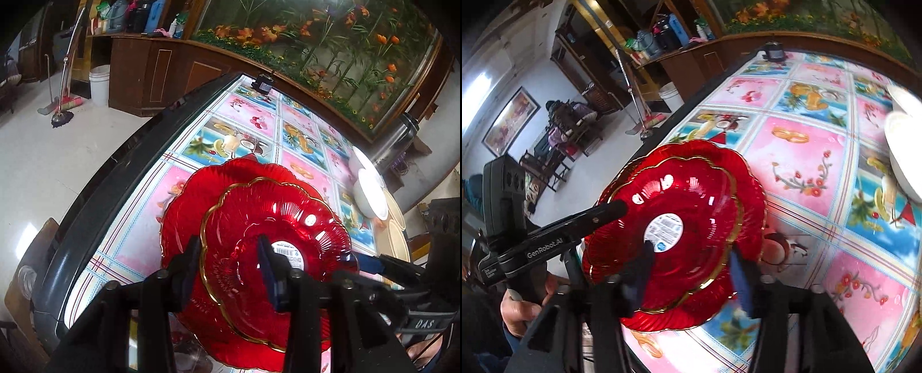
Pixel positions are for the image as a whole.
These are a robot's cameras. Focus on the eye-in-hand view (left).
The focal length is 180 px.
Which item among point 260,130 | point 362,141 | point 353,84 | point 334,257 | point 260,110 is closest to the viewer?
point 334,257

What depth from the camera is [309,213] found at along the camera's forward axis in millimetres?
189

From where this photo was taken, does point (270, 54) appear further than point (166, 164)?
Yes

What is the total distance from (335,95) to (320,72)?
23.5cm

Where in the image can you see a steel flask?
(393, 144)

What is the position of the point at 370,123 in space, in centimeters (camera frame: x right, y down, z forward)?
(124.1, -61.6, 109.7)

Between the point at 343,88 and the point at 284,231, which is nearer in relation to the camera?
the point at 284,231

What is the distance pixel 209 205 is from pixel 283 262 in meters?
0.076

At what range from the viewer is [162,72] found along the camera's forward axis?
1089mm

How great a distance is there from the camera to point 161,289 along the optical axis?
6.7 centimetres

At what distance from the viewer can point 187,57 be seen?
1022mm

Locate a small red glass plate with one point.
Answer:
(276, 229)

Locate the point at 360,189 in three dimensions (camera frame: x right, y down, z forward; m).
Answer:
(0.270, -0.009, 0.291)

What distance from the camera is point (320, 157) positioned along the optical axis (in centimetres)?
38.0

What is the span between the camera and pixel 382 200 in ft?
1.043

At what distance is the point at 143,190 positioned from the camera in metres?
0.171

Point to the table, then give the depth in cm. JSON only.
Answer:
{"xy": [253, 120], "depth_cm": 34.8}

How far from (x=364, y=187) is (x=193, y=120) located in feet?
1.319

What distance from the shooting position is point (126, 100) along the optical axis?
120.4 cm

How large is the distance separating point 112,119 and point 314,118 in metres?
1.516

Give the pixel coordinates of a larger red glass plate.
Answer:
(184, 207)
